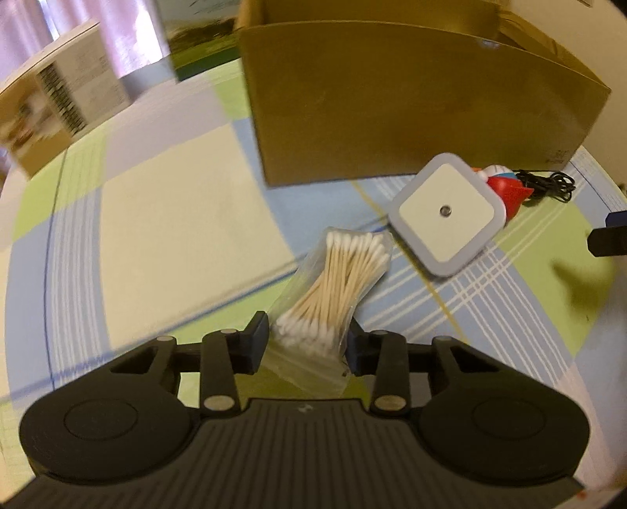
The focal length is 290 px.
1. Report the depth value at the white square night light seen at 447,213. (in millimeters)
166 millimeters from the camera.
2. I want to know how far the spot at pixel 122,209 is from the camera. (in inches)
Roughly 8.7 inches.
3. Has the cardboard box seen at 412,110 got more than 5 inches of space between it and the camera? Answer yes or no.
yes
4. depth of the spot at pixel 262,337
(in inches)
Roughly 4.8 inches from the viewpoint.
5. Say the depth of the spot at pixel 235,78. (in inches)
12.5 inches, roughly.
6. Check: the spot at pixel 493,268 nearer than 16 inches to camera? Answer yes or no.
yes
